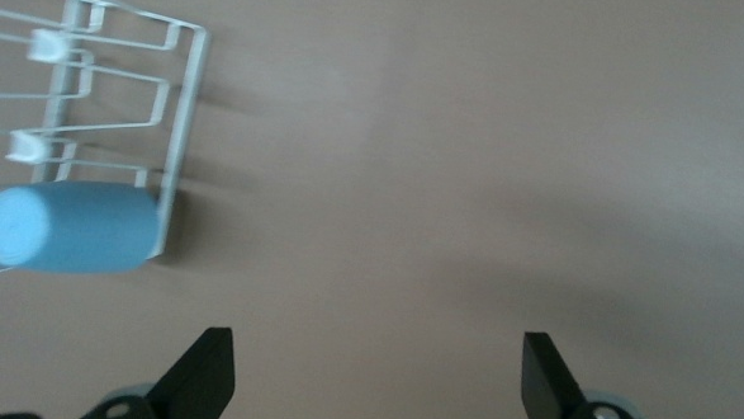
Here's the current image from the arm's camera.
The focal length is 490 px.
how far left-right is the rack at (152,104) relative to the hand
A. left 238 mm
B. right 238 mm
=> A
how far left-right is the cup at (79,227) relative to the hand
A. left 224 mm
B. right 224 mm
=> A
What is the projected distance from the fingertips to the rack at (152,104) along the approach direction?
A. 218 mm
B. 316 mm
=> B
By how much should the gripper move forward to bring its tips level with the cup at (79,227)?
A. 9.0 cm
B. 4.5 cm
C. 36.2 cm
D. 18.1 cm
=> D
